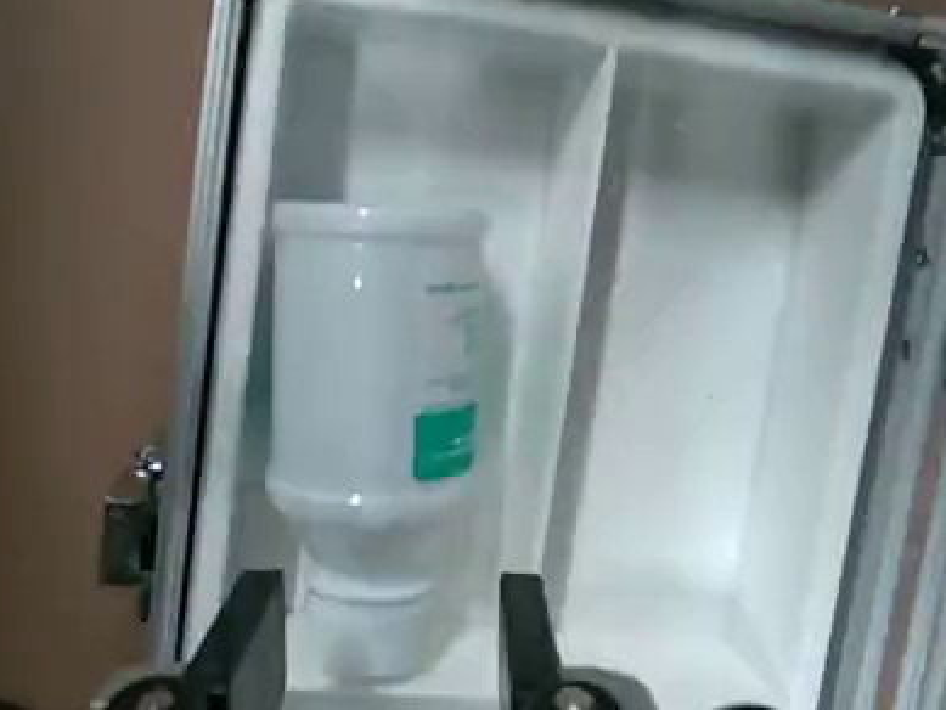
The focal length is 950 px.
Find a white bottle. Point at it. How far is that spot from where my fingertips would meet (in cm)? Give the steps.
Where the fingertips would meet: at (394, 621), depth ≈ 15.6 cm
White bottle: at (378, 288), depth ≈ 18.2 cm
Forward = object depth - fingertip depth = 18.2 - 15.6 = 2.6 cm
Right of the fingertips ≈ -0.5 cm
Down from the fingertips ≈ -5.6 cm
Distance = √(forward² + right² + down²) = √(2.6² + (-0.5)² + (-5.6)²) = 6.2 cm
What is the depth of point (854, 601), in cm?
20.9
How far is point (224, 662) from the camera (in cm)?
11.9
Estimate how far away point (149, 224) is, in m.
0.289
